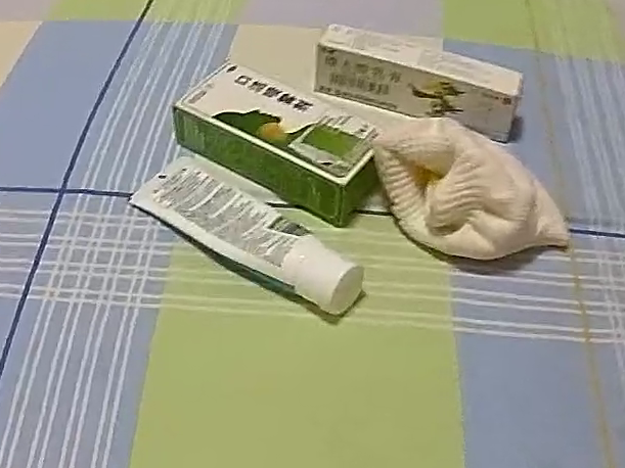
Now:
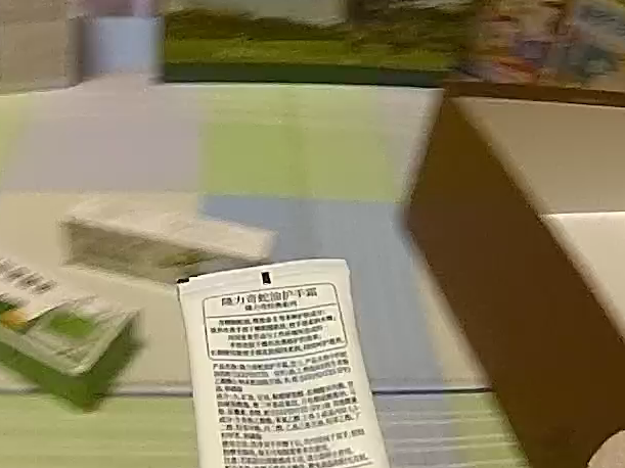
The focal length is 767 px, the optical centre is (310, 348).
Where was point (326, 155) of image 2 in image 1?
[559, 16]
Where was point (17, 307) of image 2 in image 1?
[277, 120]
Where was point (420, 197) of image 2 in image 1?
out of view
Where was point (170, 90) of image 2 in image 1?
out of view
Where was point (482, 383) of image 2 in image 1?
out of view
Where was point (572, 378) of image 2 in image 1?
out of view
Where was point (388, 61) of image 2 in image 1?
out of view
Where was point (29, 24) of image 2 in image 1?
out of view
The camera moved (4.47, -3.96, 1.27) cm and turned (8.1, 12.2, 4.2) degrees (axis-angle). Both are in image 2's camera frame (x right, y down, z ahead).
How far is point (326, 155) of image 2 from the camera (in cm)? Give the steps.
Match in image 1: (559, 16)
Lens distortion: too large to triangulate
Depth ≈ 58.3 cm
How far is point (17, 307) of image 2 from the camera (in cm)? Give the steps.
Match in image 1: (277, 120)
Lens distortion: too large to triangulate
Depth ≈ 39.2 cm
